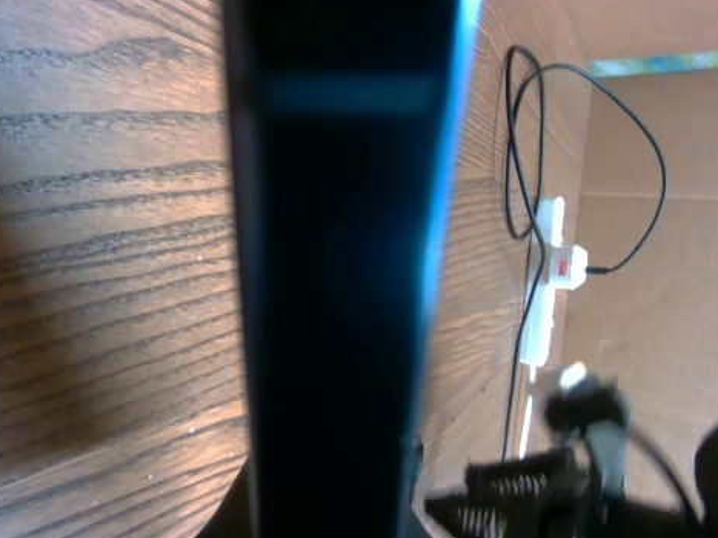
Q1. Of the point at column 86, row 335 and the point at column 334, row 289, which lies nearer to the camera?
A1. The point at column 334, row 289

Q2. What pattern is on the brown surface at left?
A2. Dark, wavy wood grain lines

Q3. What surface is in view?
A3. It is a brown wood-grain surface, seen from close above.

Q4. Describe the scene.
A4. A large, dark, blurry object with a bluish right edge fills the middle of the view, in front of a brown wood-grain surface. On the right, a black cable loops near a white power strip with a plug in it, beside a plain tan surface. Blurry black parts show at the lower right.

